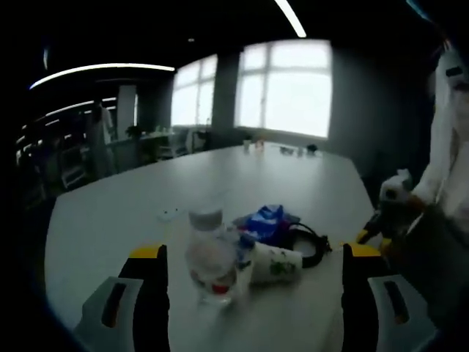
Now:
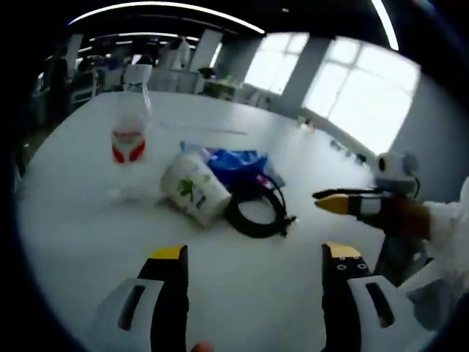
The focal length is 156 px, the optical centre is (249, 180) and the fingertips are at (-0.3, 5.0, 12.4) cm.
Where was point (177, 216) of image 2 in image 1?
[271, 288]
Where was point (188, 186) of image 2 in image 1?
[279, 267]
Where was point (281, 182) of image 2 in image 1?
[297, 218]
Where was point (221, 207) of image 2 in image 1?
[300, 263]
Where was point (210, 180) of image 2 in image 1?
[285, 252]
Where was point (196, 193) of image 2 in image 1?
[287, 267]
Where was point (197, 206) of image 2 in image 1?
[291, 273]
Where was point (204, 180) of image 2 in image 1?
[284, 255]
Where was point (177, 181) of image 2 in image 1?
[267, 268]
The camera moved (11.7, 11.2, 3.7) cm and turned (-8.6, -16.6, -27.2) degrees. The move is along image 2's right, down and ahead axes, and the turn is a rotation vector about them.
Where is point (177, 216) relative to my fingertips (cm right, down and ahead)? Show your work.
In image 1: (271, 288)
Lens distortion: noticeable, but triangulation still works here
Without the rotation = (271, 288) rotated by (8.6, 16.6, 27.2) degrees = (268, 268)
Shift in x = 268 - 177 = 91 px
Pixels from centre = 268 - 249 = 19 px
Depth = (focal length · move right - pixels from centre · move ahead) / shift = (156 · 11.7 - 19 · 3.7) / 91 = (1825.2 - 70.3) / 91 = 1754.9 / 91 = 19.3 cm
Right of the camera ≈ -9.9 cm
Down from the camera ≈ 4.9 cm
Offset = (right, down, depth) - fingertips = (-9.9, 4.9, 19.3) - (-0.3, 5.0, 12.4) = (-9.6, -0.1, 6.9) cm
Would the fingertips close on that exact spot? no
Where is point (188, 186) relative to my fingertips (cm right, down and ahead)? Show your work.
In image 1: (279, 267)
Lens distortion: noticeable, but triangulation still works here
Without the rotation = (279, 267) rotated by (8.6, 16.6, 27.2) degrees = (285, 257)
Shift in x = 285 - 188 = 97 px
Pixels from centre = 285 - 249 = 36 px
Depth = (focal length · move right - pixels from centre · move ahead) / shift = (156 · 11.7 - 36 · 3.7) / 97 = (1825.2 - 133.2) / 97 = 1692 / 97 = 17.4 cm
Right of the camera ≈ -7.2 cm
Down from the camera ≈ 0.7 cm
Offset = (right, down, depth) - fingertips = (-7.2, 0.7, 17.4) - (-0.3, 5.0, 12.4) = (-6.9, -4.3, 5.0) cm
Would the fingertips close on that exact spot? no
